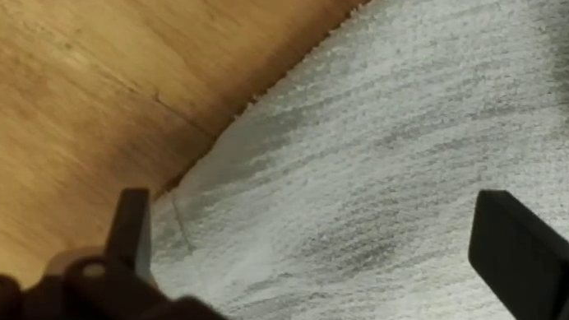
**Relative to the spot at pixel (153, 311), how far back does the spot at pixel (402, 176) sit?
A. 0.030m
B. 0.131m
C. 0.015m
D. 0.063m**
B

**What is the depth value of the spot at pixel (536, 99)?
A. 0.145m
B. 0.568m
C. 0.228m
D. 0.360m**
C

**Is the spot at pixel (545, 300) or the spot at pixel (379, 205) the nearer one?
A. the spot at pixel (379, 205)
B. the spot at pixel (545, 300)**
B

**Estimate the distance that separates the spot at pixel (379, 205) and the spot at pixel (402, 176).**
0.014m.

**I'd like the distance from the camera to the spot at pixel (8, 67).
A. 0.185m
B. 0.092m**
A

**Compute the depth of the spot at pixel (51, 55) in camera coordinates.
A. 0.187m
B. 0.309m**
A

